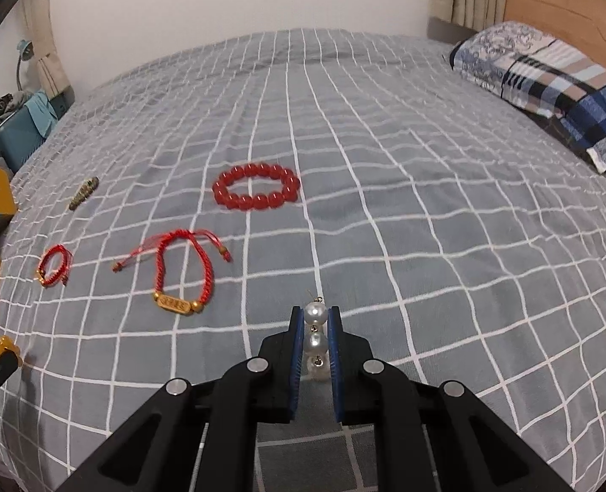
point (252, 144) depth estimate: 29.3 cm
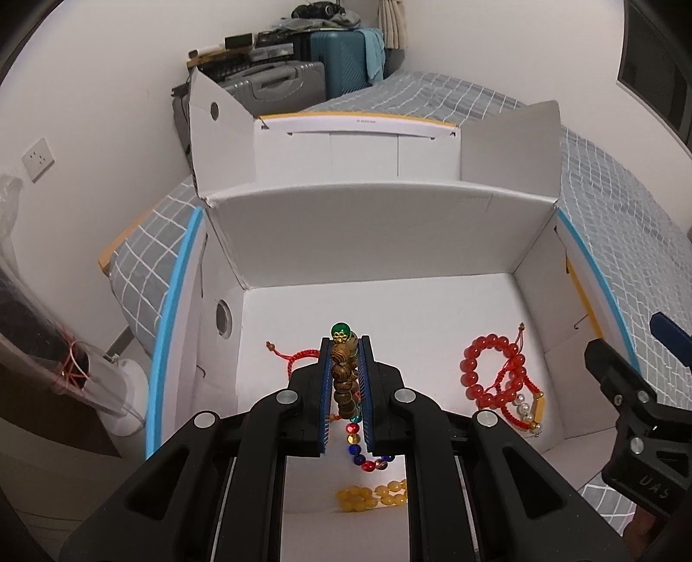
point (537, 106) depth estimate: 19.6 cm
